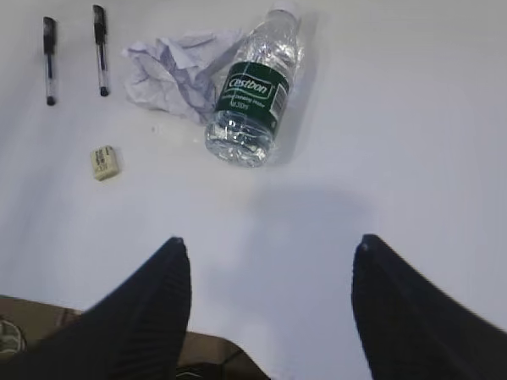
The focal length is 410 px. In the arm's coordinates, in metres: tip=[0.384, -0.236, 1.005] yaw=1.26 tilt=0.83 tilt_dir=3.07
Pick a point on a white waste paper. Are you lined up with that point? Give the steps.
White waste paper: pixel (172, 79)
Spot straight below the gripper: (335, 293)
Offset right in the image ≈ -0.129 m
Offset up in the image ≈ 0.181 m
Image right, in the arm's axes = (cos(yaw), sin(yaw)) = (cos(1.26), sin(1.26)) = (0.306, 0.952)
Image up, in the arm's axes = (-sin(yaw), cos(yaw)) = (-0.952, 0.306)
Move = offset right × image right + offset up × image up = -0.129 × (0.306, 0.952) + 0.181 × (-0.952, 0.306) = (-0.212, -0.067) m
Target = tip + move = (0.384, -0.236) + (-0.212, -0.067) = (0.172, -0.303) m
Length of the move = √((-0.212)² + (-0.067)²) = 0.222 m
Lined up (within 0.02 m)? 0.222 ≥ 0.02, so no
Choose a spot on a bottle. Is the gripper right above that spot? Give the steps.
Bottle: pixel (241, 129)
Spot straight below the gripper: (335, 293)
Offset right in the image ≈ -0.067 m
Offset up in the image ≈ 0.132 m
Image right, in the arm's axes = (cos(yaw), sin(yaw)) = (cos(1.26), sin(1.26)) = (0.306, 0.952)
Image up, in the arm's axes = (-sin(yaw), cos(yaw)) = (-0.952, 0.306)
Move = offset right × image right + offset up × image up = -0.067 × (0.306, 0.952) + 0.132 × (-0.952, 0.306) = (-0.146, -0.023) m
Target = tip + move = (0.384, -0.236) + (-0.146, -0.023) = (0.238, -0.259) m
Length of the move = √((-0.146)² + (-0.023)²) = 0.148 m
Lined up (within 0.02 m)? 0.148 ≥ 0.02, so no
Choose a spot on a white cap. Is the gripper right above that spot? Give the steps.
White cap: pixel (289, 7)
Spot straight below the gripper: (335, 293)
Offset right in the image ≈ -0.027 m
Offset up in the image ≈ 0.274 m
Image right, in the arm's axes = (cos(yaw), sin(yaw)) = (cos(1.26), sin(1.26)) = (0.306, 0.952)
Image up, in the arm's axes = (-sin(yaw), cos(yaw)) = (-0.952, 0.306)
Move = offset right × image right + offset up × image up = -0.027 × (0.306, 0.952) + 0.274 × (-0.952, 0.306) = (-0.269, 0.058) m
Target = tip + move = (0.384, -0.236) + (-0.269, 0.058) = (0.115, -0.178) m
Length of the move = √((-0.269)² + 0.058²) = 0.275 m
Lined up (within 0.02 m)? 0.275 ≥ 0.02, so no
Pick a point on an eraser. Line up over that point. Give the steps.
Eraser: pixel (104, 157)
Spot straight below the gripper: (335, 293)
Offset right in the image ≈ -0.227 m
Offset up in the image ≈ 0.137 m
Image right, in the arm's axes = (cos(yaw), sin(yaw)) = (cos(1.26), sin(1.26)) = (0.306, 0.952)
Image up, in the arm's axes = (-sin(yaw), cos(yaw)) = (-0.952, 0.306)
Move = offset right × image right + offset up × image up = -0.227 × (0.306, 0.952) + 0.137 × (-0.952, 0.306) = (-0.200, -0.174) m
Target = tip + move = (0.384, -0.236) + (-0.200, -0.174) = (0.184, -0.410) m
Length of the move = √((-0.200)² + (-0.174)²) = 0.265 m
Lined up before moving (within 0.02 m)? 0.265 ≥ 0.02, so no
